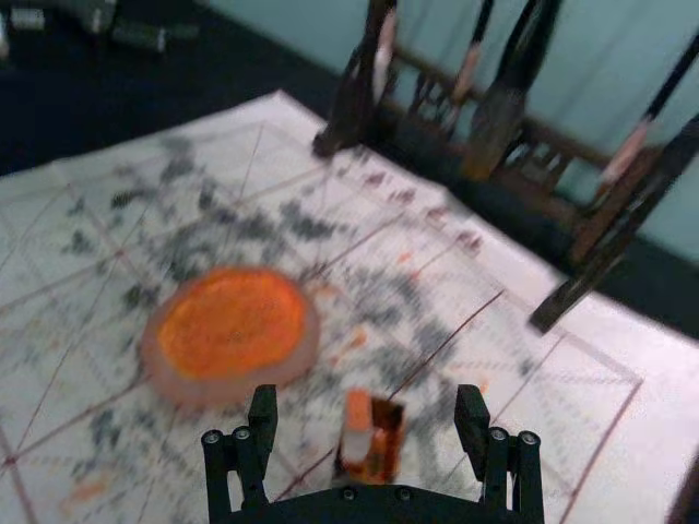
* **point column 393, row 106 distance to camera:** 38.2 cm
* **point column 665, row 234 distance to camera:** 36.8 cm
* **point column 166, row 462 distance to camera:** 21.5 cm
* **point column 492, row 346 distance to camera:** 27.7 cm
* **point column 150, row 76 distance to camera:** 49.9 cm
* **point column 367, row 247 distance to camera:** 33.2 cm
